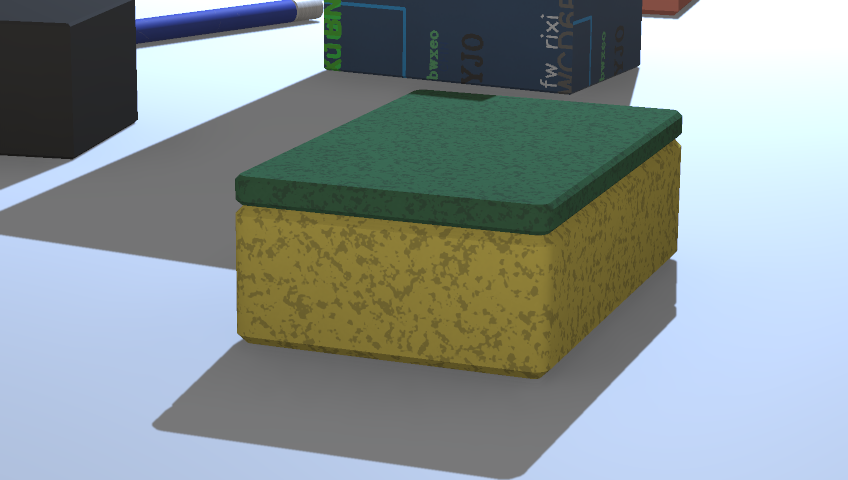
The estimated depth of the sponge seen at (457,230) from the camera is 16.8 inches.
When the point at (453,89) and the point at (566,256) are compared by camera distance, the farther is the point at (453,89).
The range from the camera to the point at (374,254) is 17.1 inches.
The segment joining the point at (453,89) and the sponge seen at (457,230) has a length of 11.7 inches.
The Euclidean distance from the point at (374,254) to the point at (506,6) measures 11.6 inches.
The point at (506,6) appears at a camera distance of 28.2 inches.
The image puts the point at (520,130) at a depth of 19.2 inches.
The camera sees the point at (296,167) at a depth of 17.7 inches.
